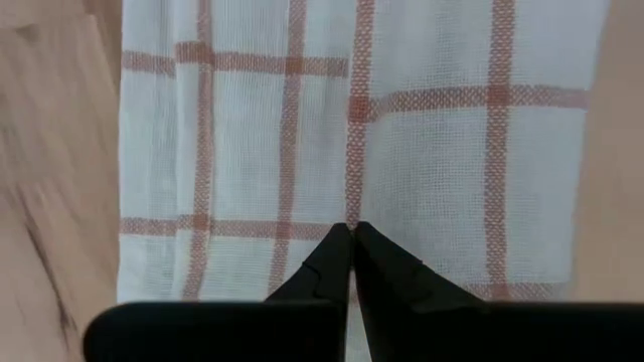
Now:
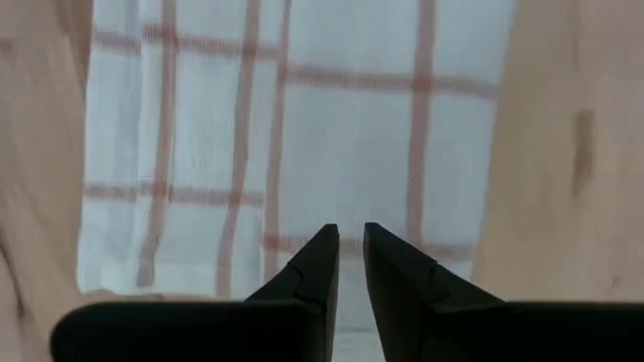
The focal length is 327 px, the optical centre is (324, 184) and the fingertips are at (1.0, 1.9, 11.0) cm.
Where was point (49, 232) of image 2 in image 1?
[86, 232]
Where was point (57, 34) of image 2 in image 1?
[82, 12]
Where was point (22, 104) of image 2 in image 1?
[51, 96]
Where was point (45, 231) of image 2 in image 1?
[82, 231]
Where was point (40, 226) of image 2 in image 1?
[76, 226]
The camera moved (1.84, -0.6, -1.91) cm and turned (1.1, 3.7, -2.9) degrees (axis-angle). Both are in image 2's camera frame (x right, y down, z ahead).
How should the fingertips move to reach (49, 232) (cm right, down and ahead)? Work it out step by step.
Same point in image 1: (86, 232)
Lens distortion: small
Corrected for the turn = (86, 232) rotated by (-1.1, -3.7, 2.9) degrees = (49, 228)
Disparity in y = 228 - 232 = -4 px, too small to triangulate
Estimated depth ≈ 15.1 cm
Right of the camera ≈ -12.9 cm
Down from the camera ≈ 2.3 cm
Offset = (right, down, depth) - fingertips = (-12.9, 2.3, 15.1) - (1.0, 1.9, 11.0) = (-13.9, 0.4, 4.1) cm
If I closed now, would that point be between the fingertips? no
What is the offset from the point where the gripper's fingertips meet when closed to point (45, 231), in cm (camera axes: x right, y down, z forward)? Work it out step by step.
Same point in image 1: (82, 231)
Lens distortion: small
Corrected for the turn = (82, 231) rotated by (-1.1, -3.7, 2.9) degrees = (45, 227)
Disparity in y = 227 - 231 = -4 px, too small to triangulate
Estimated depth ≈ 15.0 cm
Right of the camera ≈ -13.0 cm
Down from the camera ≈ 2.2 cm
Offset = (right, down, depth) - fingertips = (-13.0, 2.2, 15.0) - (1.0, 1.9, 11.0) = (-14.0, 0.3, 4.0) cm
If I closed now, would that point be between the fingertips? no
